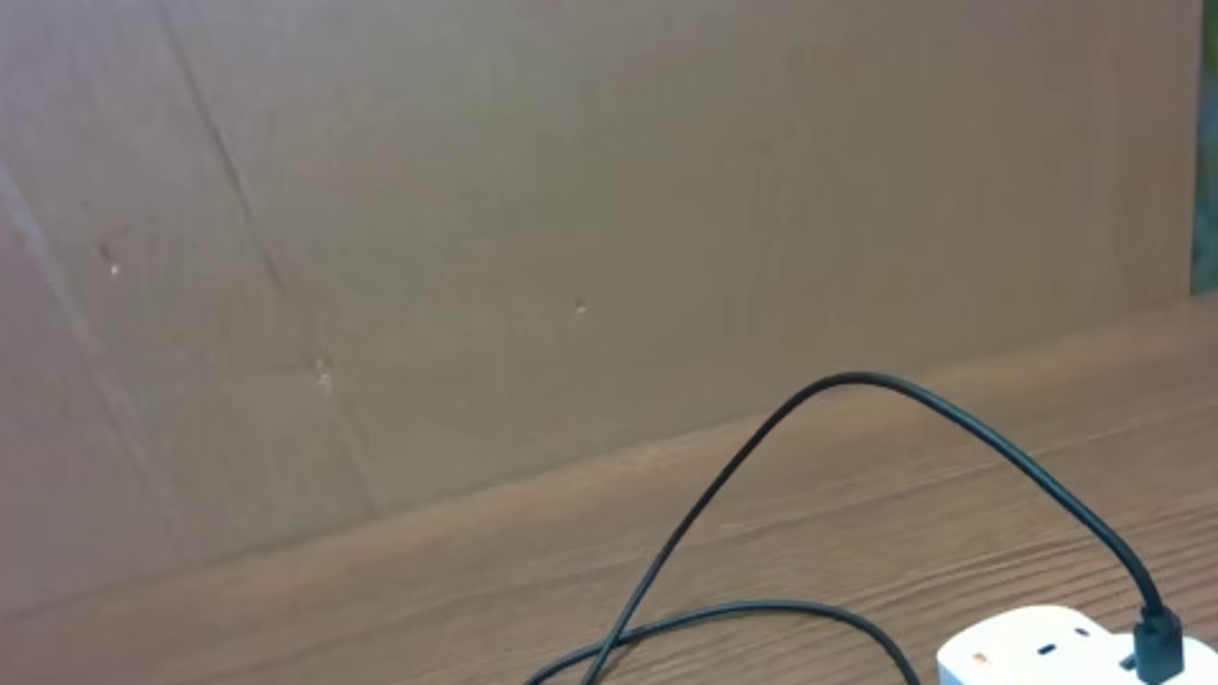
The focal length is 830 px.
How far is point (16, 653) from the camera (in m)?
0.571
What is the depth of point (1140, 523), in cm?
41.2
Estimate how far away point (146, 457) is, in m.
0.592
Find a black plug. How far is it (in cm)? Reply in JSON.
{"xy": [1155, 635], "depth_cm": 25.6}
